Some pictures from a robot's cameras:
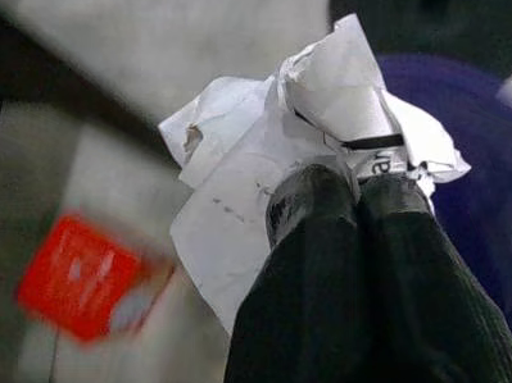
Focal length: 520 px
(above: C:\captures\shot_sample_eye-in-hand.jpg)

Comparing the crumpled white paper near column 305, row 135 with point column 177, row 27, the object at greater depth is point column 177, row 27.
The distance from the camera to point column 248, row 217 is 11.1 cm.
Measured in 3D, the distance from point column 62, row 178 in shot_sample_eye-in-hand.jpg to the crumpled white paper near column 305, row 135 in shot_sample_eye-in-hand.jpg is 72.8 cm.
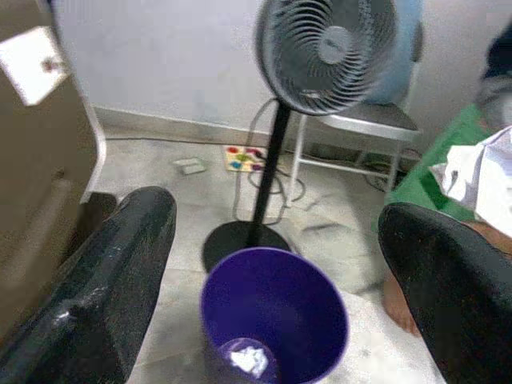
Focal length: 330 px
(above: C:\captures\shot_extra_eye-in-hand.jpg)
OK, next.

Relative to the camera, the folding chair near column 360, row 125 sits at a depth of 106.4 cm.
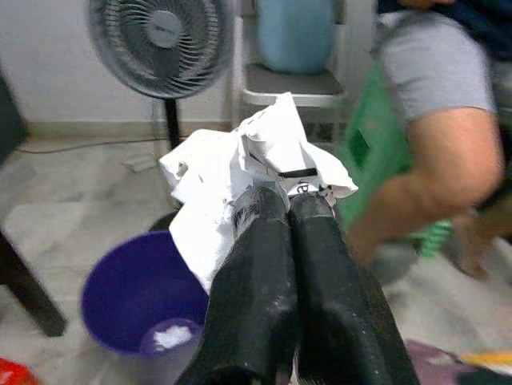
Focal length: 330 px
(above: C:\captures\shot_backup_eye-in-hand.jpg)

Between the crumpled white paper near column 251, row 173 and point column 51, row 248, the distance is 111.2 cm.
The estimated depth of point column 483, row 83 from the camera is 58.8 cm.
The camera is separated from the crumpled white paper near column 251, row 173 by 11.4 cm.
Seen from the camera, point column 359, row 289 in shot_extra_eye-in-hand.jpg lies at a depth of 101.5 cm.
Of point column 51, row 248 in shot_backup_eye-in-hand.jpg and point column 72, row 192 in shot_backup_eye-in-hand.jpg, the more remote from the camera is point column 72, row 192 in shot_backup_eye-in-hand.jpg.
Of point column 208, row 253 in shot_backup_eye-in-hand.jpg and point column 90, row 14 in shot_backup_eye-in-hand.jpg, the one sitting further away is point column 90, row 14 in shot_backup_eye-in-hand.jpg.
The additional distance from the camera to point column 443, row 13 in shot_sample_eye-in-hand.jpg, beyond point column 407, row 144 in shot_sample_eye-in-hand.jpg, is 57.1 cm.
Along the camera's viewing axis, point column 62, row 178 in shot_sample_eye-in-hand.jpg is 77.3 cm out.
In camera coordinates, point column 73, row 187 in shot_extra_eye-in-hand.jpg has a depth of 34.3 cm.
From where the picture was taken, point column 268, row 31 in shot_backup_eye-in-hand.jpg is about 115.4 cm away.
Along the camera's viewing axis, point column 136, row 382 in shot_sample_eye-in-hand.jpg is 70.1 cm out.
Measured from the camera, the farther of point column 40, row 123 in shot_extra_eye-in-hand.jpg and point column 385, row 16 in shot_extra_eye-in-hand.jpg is point column 385, row 16 in shot_extra_eye-in-hand.jpg.
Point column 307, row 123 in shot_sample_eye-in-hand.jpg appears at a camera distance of 10.3 cm.
